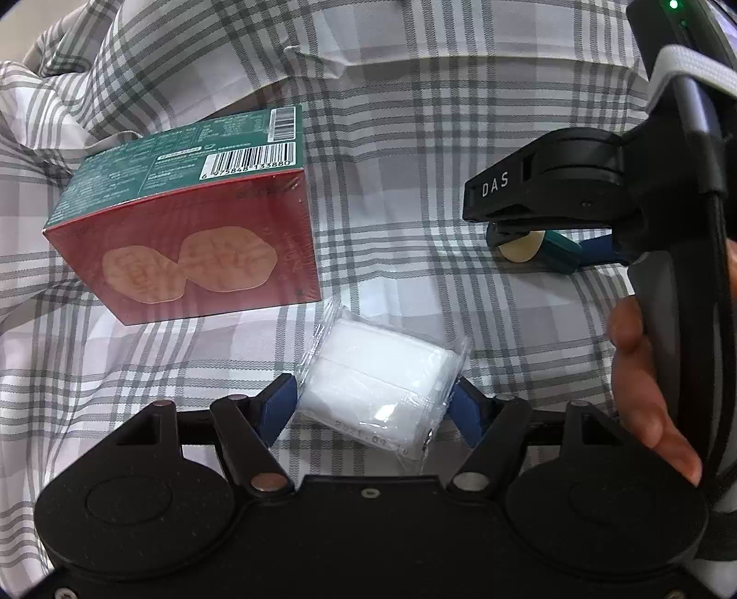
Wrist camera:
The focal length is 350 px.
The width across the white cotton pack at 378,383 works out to 6.1 cm.
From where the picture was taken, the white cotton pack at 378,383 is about 14.1 cm away.
